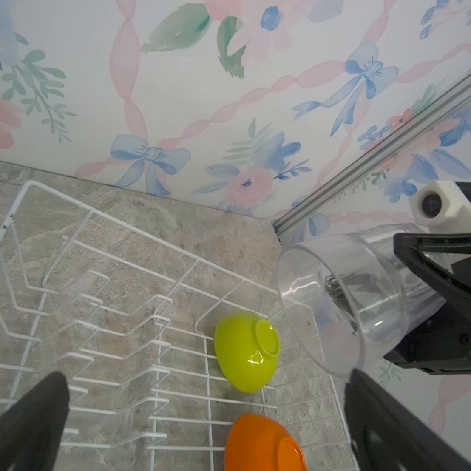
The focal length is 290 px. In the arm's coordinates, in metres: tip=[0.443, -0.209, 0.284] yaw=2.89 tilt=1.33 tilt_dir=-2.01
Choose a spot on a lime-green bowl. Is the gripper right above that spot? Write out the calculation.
Lime-green bowl: at (246, 339)
Spot straight below the gripper: below the picture
Error right in the picture ≈ 0.228 m
Error up in the picture ≈ 0.154 m
Picture right, in the arm's axes = (cos(yaw), sin(yaw)) = (cos(2.89), sin(2.89)) = (-0.969, 0.249)
Picture up, in the arm's axes = (-sin(yaw), cos(yaw)) = (-0.249, -0.969)
Move = error right × picture right + error up × picture up = 0.228 × (-0.969, 0.249) + 0.154 × (-0.249, -0.969) = (-0.259, -0.092) m
Target = tip + move = (0.443, -0.209) + (-0.259, -0.092) = (0.184, -0.301) m
Length of the move = √((-0.259)² + (-0.092)²) = 0.275 m
Lined up (within 0.02 m)? 0.275 ≥ 0.02, so no
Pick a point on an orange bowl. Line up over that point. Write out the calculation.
Orange bowl: at (260, 446)
Spot straight below the gripper: below the picture
Error right in the picture ≈ 0.243 m
Error up in the picture ≈ 0.038 m
Picture right, in the arm's axes = (cos(yaw), sin(yaw)) = (cos(2.89), sin(2.89)) = (-0.969, 0.249)
Picture up, in the arm's axes = (-sin(yaw), cos(yaw)) = (-0.249, -0.969)
Move = error right × picture right + error up × picture up = 0.243 × (-0.969, 0.249) + 0.038 × (-0.249, -0.969) = (-0.245, 0.024) m
Target = tip + move = (0.443, -0.209) + (-0.245, 0.024) = (0.198, -0.185) m
Length of the move = √((-0.245)² + 0.024²) = 0.246 m
Lined up already (within 0.02 m)? 0.246 ≥ 0.02, so no
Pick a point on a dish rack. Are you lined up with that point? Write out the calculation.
Dish rack: at (90, 299)
Spot straight below the gripper: below the picture
Error right in the picture ≈ 0.021 m
Error up in the picture ≈ 0.168 m
Picture right, in the arm's axes = (cos(yaw), sin(yaw)) = (cos(2.89), sin(2.89)) = (-0.969, 0.249)
Picture up, in the arm's axes = (-sin(yaw), cos(yaw)) = (-0.249, -0.969)
Move = error right × picture right + error up × picture up = 0.021 × (-0.969, 0.249) + 0.168 × (-0.249, -0.969) = (-0.062, -0.158) m
Target = tip + move = (0.443, -0.209) + (-0.062, -0.158) = (0.381, -0.367) m
Length of the move = √((-0.062)² + (-0.158)²) = 0.170 m
Lined up (within 0.02 m)? 0.170 ≥ 0.02, so no
